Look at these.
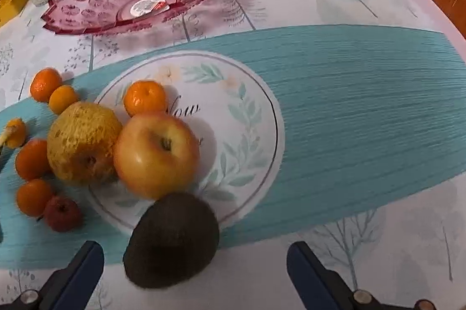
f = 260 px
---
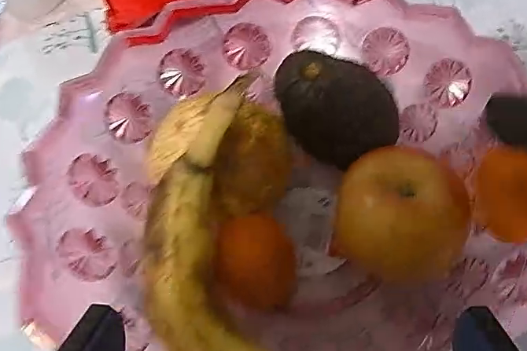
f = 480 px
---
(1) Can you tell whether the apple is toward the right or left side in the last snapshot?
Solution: Right.
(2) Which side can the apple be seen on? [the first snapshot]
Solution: Left.
